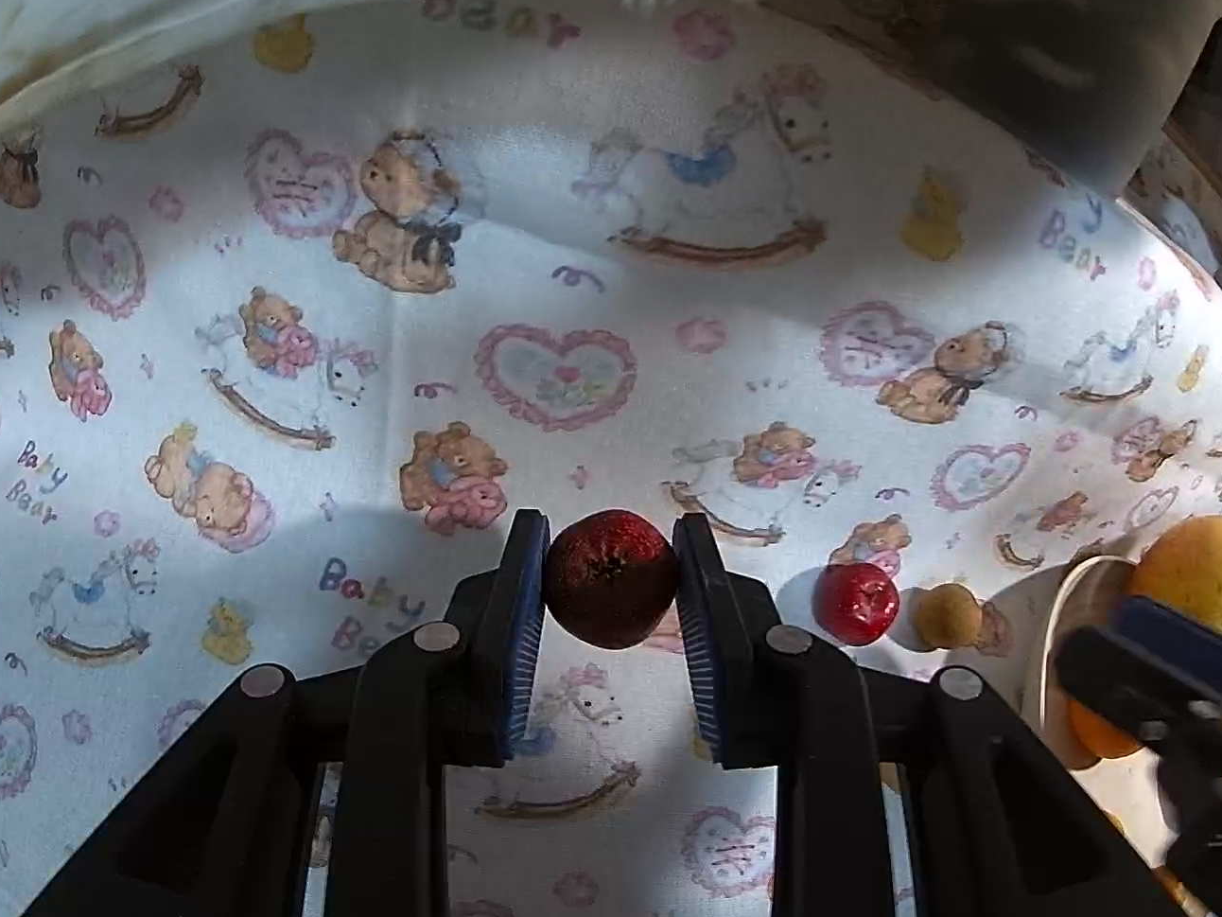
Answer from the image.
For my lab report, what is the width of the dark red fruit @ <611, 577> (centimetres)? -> 2.7
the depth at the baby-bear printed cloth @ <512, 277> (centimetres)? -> 11.7
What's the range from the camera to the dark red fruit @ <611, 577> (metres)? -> 0.107
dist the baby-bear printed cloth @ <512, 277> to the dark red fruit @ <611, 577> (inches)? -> 2.5
